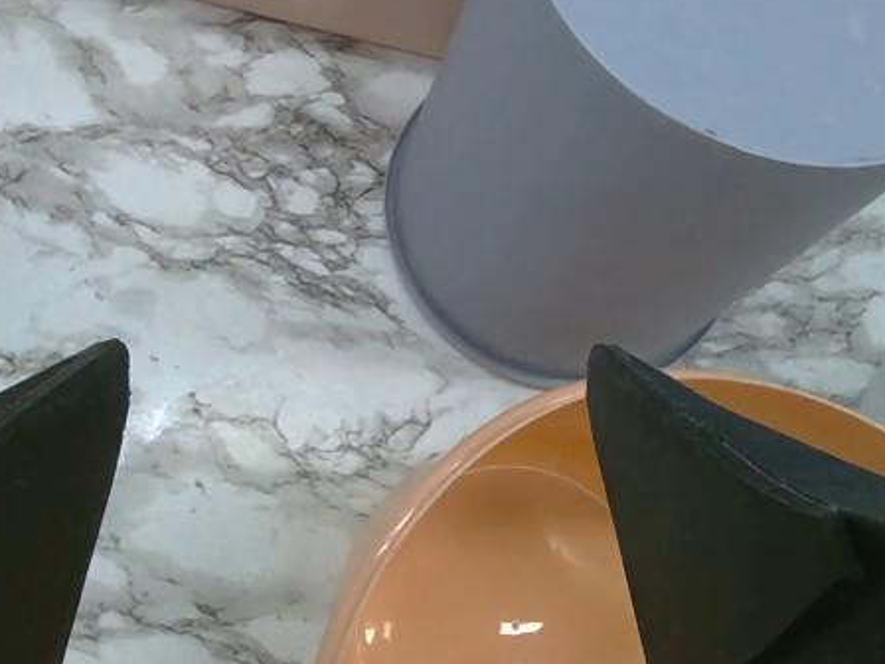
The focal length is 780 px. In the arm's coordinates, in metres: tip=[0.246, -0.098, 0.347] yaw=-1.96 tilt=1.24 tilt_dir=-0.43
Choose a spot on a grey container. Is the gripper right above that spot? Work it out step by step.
Grey container: at (743, 6)
Spot straight below the gripper: (319, 493)
Offset right in the picture: about 0.139 m
Offset up in the picture: about 0.144 m
Picture right, in the arm's axes = (cos(yaw), sin(yaw)) = (cos(-1.96), sin(-1.96)) = (-0.379, -0.925)
Picture up, in the arm's axes = (-sin(yaw), cos(yaw)) = (0.925, -0.379)
Move = offset right * picture right + offset up * picture up = 0.139 * (-0.379, -0.925) + 0.144 * (0.925, -0.379) = (0.081, -0.183) m
New position = tip + move = (0.246, -0.098) + (0.081, -0.183) = (0.327, -0.281) m
Length of the move = sqrt(0.081^2 + (-0.183)^2) = 0.200 m
Lined up (within 0.02 m)? 0.200 >= 0.02, so no
